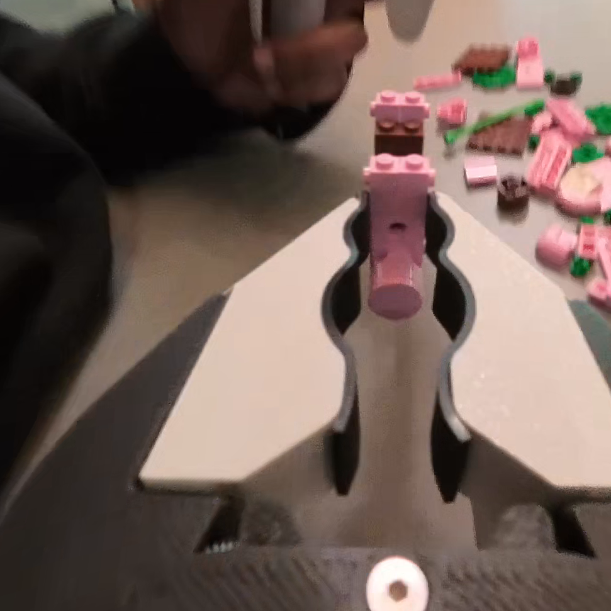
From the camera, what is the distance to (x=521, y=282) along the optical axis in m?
0.092

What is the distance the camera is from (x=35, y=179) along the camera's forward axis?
247mm

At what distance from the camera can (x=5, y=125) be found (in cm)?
23.2

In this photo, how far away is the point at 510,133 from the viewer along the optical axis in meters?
0.259

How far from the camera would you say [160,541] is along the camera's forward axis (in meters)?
0.066

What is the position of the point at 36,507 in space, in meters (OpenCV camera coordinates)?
(-0.030, 0.023, 0.072)

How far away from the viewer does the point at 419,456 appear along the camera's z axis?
0.585 ft

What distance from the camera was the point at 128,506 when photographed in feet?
0.229

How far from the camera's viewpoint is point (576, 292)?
195mm

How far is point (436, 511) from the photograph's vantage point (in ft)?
0.548
